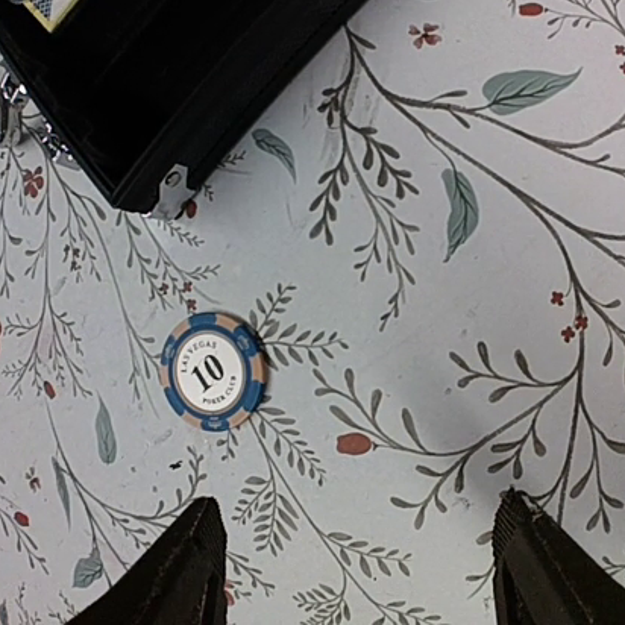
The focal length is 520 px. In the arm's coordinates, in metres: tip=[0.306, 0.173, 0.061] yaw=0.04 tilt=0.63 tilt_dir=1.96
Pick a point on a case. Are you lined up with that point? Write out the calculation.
Case: pixel (201, 49)
Spot straight below the gripper: (405, 458)
Offset right in the picture ≈ -0.068 m
Offset up in the picture ≈ 0.143 m
Picture right, in the arm's axes = (cos(yaw), sin(yaw)) = (cos(0.04), sin(0.04)) = (0.999, 0.040)
Picture up, in the arm's axes = (-sin(yaw), cos(yaw)) = (-0.040, 0.999)
Move = offset right · picture right + offset up · picture up = -0.068 · (0.999, 0.040) + 0.143 · (-0.040, 0.999) = (-0.074, 0.140) m
New position = tip + move = (0.306, 0.173) + (-0.074, 0.140) = (0.232, 0.313) m
Length of the move = √((-0.074)² + 0.140²) = 0.158 m
Lined up (within 0.02 m)? 0.158 ≥ 0.02, so no
